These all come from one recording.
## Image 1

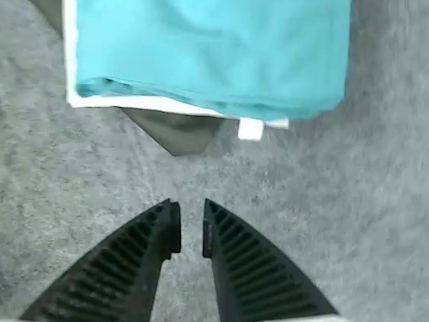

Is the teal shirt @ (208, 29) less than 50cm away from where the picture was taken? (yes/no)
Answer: Yes
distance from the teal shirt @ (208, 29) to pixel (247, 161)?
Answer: Best guess: 10.5cm.
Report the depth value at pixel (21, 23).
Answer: Its depth is about 26.6cm.
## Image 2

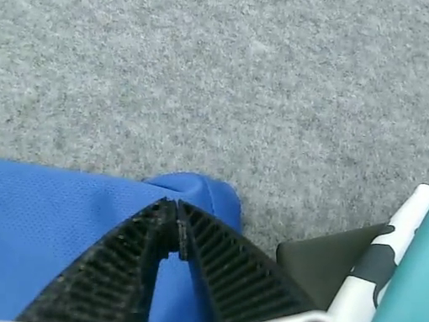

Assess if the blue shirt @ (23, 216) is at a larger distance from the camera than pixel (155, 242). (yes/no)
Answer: Yes
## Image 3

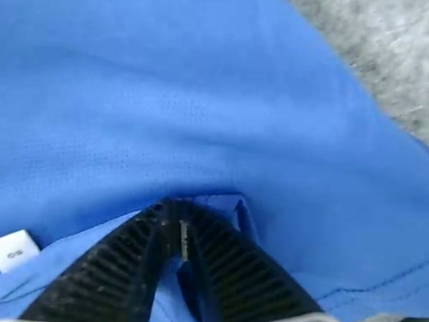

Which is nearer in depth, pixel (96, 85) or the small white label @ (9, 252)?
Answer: That's pixel (96, 85).
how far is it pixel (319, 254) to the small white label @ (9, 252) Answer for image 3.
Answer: ~11.4cm
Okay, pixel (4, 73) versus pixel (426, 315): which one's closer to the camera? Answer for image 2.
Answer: Going with pixel (426, 315).
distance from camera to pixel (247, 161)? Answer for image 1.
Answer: Looks like 28.4cm.
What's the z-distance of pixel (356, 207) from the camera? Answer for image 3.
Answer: About 12.8cm.
